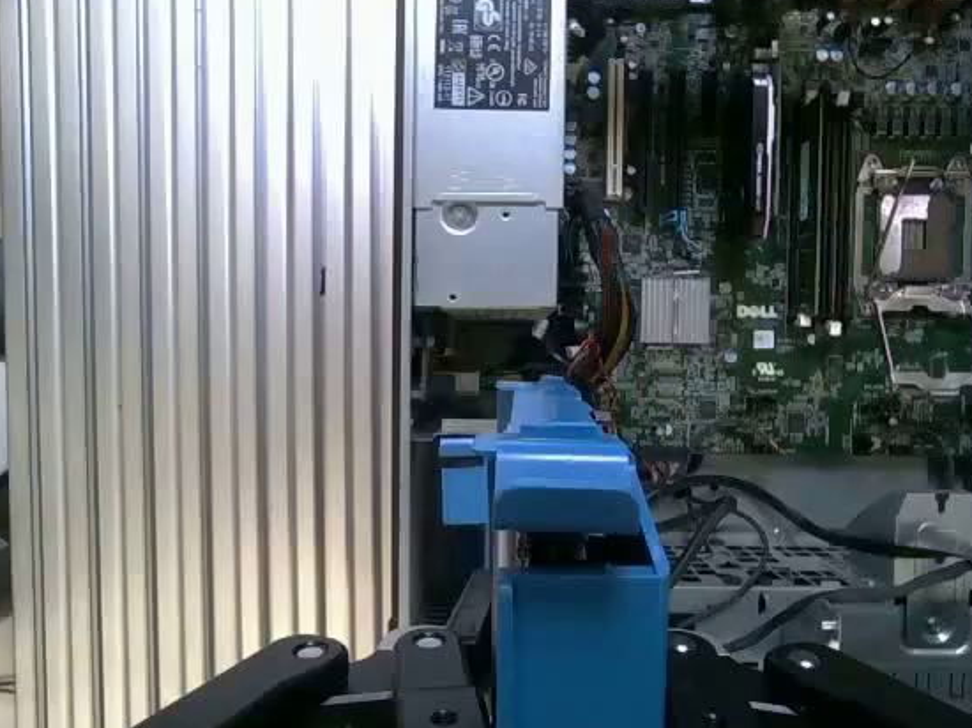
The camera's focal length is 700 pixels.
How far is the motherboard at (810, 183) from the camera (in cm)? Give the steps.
Physical size ~ 27.5 cm
Edge pixels: (810, 13), (810, 451)
Size in the image = 451 - 13 = 438 px
Depth = focal length * physical size / size in the image = 700 * 27.5 / 438 = 43.9 cm
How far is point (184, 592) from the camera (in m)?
0.473
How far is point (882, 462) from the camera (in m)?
0.463
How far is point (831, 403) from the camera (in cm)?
45.1
